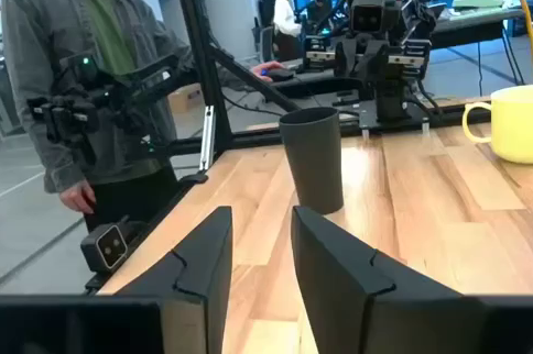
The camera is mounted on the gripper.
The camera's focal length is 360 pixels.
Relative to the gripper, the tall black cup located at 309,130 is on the right.
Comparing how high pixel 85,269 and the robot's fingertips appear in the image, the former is lower.
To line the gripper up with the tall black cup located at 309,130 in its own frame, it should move 8.2 centimeters to the right and 6.4 centimeters down.
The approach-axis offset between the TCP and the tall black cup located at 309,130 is 32.3 centimeters.
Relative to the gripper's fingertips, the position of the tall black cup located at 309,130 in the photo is higher.
